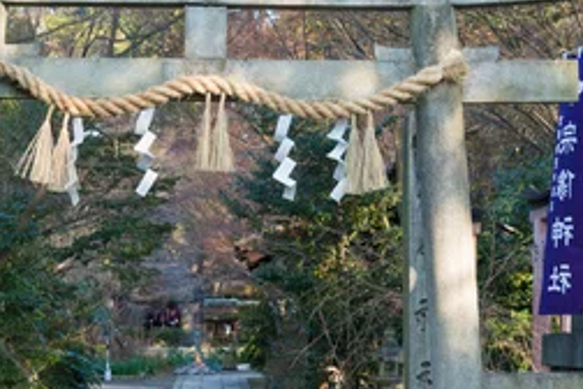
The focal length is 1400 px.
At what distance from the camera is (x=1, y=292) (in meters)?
18.2

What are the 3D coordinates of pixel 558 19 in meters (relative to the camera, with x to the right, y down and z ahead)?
(3.45, -2.26, 18.34)

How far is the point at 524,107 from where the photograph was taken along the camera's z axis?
1912 cm

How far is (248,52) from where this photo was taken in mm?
23095

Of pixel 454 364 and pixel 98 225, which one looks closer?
pixel 454 364

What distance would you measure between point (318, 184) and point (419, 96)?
10328 mm

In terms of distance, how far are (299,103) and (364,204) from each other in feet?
33.5

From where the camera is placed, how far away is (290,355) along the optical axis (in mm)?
21460

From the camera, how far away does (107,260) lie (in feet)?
81.1

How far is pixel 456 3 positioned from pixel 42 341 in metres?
14.1

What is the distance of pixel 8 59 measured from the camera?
28.2 feet

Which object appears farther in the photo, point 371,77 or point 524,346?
point 524,346

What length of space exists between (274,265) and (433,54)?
11556 millimetres

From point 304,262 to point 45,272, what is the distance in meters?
4.10

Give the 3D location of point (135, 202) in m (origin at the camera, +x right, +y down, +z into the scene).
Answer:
(-2.18, 0.11, 19.49)

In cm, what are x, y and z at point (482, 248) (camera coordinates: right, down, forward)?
(252, 72, 1877)

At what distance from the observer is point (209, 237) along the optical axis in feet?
123

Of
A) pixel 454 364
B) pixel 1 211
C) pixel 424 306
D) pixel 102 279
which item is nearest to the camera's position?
pixel 454 364

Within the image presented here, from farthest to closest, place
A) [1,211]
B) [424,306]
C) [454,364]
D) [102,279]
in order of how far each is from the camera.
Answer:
[102,279], [1,211], [424,306], [454,364]

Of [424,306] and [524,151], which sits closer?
[424,306]

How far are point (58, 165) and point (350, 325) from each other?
1051 centimetres

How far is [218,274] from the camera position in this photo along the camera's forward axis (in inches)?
1683

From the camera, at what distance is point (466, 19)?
64.4ft
